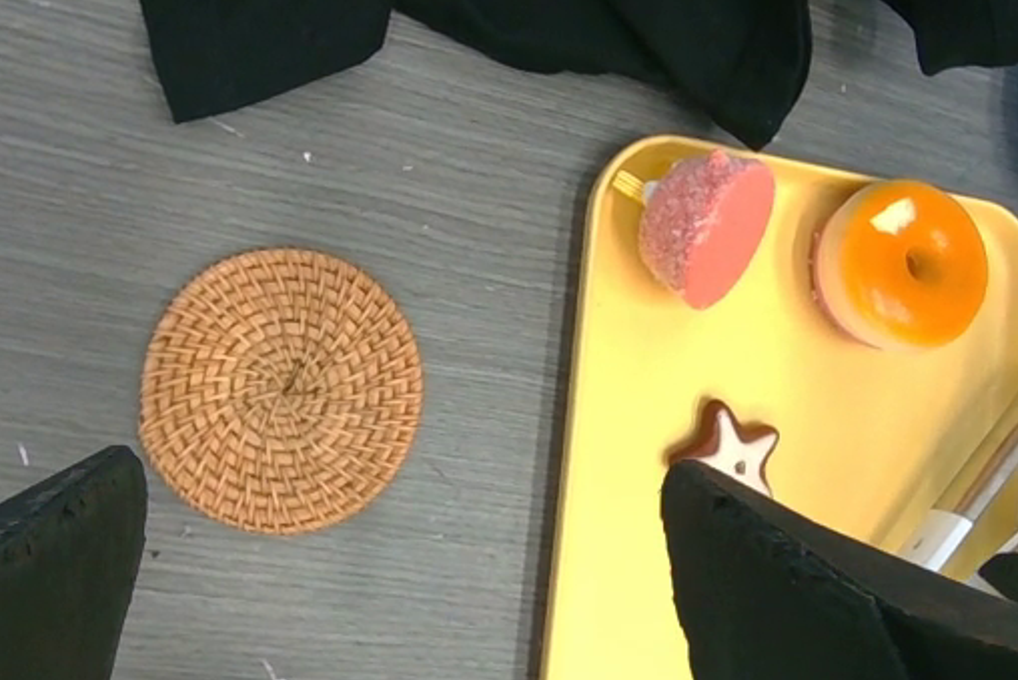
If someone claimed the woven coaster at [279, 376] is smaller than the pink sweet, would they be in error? yes
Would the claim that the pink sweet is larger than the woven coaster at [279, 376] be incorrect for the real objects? yes
